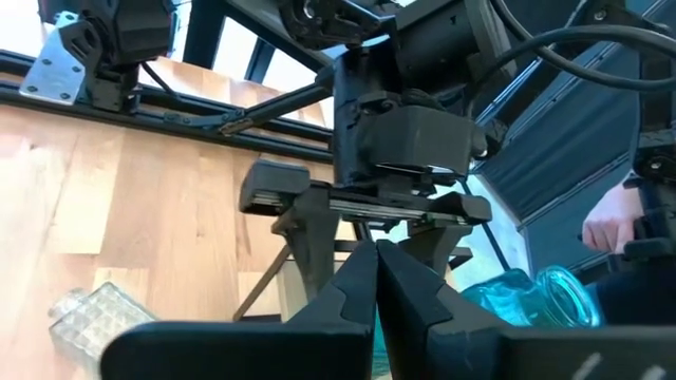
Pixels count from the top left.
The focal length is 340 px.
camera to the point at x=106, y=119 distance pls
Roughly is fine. The point at x=106, y=119 sits about 44 centimeters away.
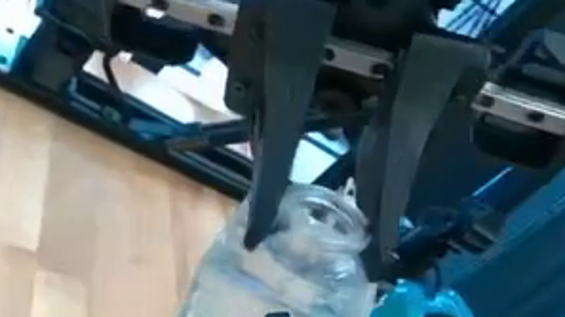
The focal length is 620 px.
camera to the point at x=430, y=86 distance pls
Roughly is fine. The point at x=430, y=86 sits about 20 centimeters away.
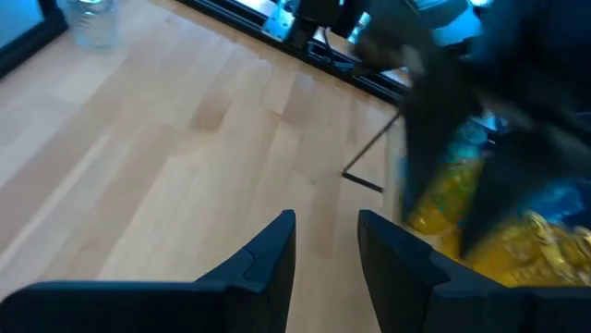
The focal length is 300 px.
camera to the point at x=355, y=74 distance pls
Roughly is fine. The point at x=355, y=74 sits about 70 centimeters away.
